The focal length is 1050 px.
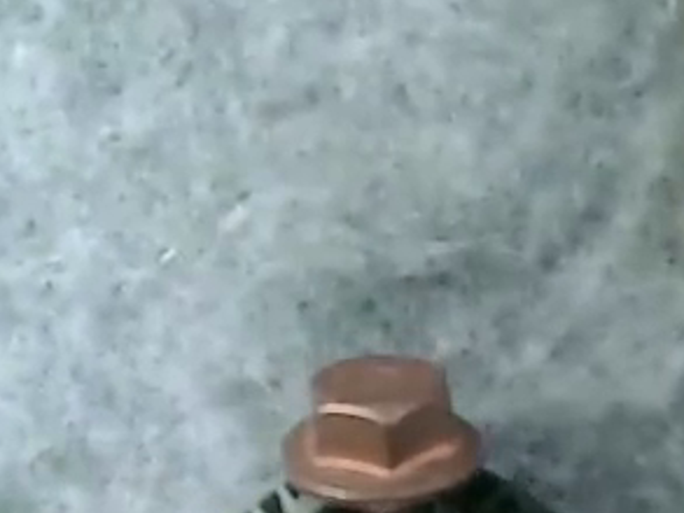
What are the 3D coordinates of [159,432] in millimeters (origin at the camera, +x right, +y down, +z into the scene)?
(-22, 21, 128)

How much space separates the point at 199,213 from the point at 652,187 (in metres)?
0.05

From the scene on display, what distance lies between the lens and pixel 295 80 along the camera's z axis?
0.400ft

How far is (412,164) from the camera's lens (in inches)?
4.75

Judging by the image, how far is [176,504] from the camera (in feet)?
0.42

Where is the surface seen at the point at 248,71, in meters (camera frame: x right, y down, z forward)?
(-0.010, -0.020, 0.122)

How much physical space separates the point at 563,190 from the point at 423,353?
25 mm

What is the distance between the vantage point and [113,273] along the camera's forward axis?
12.8 centimetres

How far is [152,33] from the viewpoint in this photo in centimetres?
12.4

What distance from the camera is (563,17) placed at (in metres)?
0.12

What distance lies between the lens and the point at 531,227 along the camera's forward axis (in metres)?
0.12

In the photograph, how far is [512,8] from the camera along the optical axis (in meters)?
0.12

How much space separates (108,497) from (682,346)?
0.07 m

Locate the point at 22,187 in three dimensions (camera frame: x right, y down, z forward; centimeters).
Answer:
(-3.7, -0.8, 12.9)

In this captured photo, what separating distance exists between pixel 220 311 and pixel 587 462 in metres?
0.05

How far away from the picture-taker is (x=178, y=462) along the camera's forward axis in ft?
0.42

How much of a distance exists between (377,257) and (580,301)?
2.4 cm
